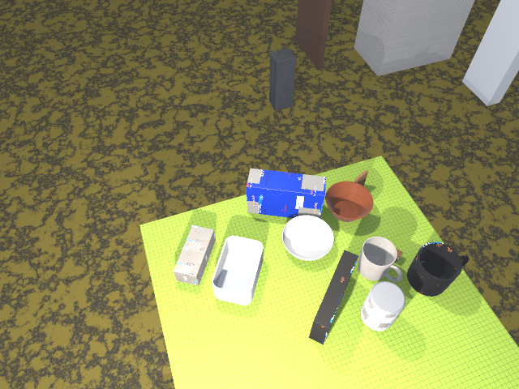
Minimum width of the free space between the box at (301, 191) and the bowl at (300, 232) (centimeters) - 0.9 cm
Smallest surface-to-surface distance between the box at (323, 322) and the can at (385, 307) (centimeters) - 4.9 cm
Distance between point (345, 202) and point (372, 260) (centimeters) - 18.6 cm
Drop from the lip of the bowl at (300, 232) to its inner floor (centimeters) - 2.9 cm
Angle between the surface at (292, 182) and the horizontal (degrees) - 0 degrees
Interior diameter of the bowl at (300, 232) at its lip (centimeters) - 12.7 cm
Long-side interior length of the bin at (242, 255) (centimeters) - 13.6 cm
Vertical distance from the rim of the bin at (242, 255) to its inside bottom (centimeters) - 6.0 cm
